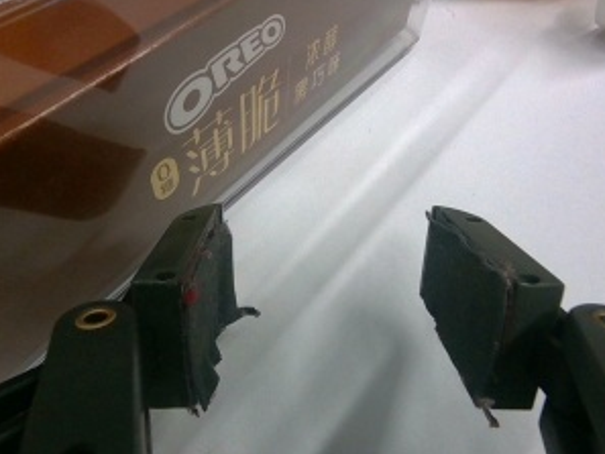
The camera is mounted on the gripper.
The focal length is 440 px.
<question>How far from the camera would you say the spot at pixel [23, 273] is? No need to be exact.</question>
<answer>Approximately 0.08 meters.</answer>
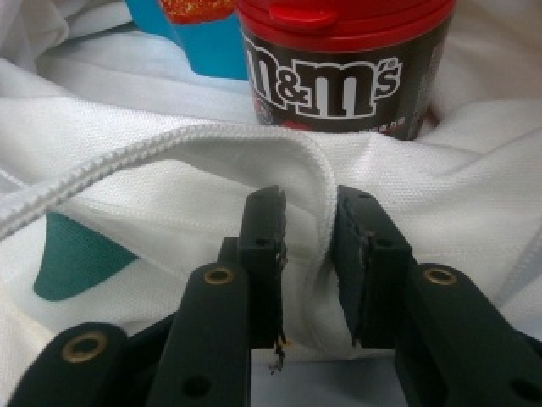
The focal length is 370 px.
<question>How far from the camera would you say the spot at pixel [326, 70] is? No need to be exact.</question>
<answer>Approximately 0.10 meters.</answer>
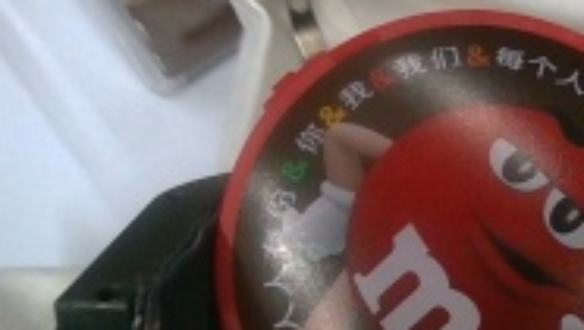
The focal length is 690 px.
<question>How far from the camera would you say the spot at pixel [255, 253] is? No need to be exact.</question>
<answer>Approximately 0.09 meters.</answer>
